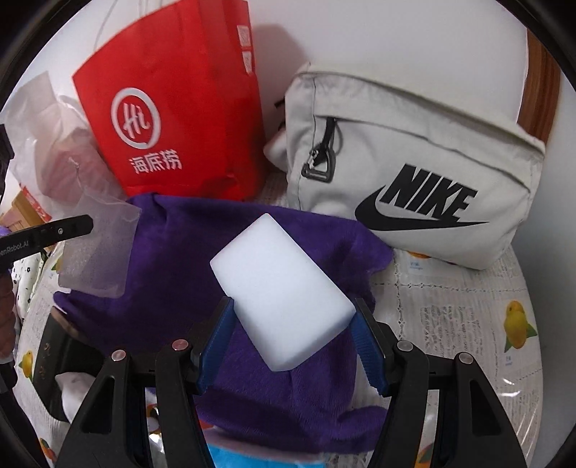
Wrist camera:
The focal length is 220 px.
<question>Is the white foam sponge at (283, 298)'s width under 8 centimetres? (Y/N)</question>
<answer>Y</answer>
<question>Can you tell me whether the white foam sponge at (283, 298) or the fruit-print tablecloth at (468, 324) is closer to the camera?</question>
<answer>the white foam sponge</answer>
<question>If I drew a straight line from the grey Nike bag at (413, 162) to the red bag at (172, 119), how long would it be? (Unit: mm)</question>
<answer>about 236 millimetres</answer>
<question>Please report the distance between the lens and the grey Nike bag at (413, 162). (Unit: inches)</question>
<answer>about 6.4 inches</answer>
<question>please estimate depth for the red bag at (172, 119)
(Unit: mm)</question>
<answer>about 177 millimetres</answer>
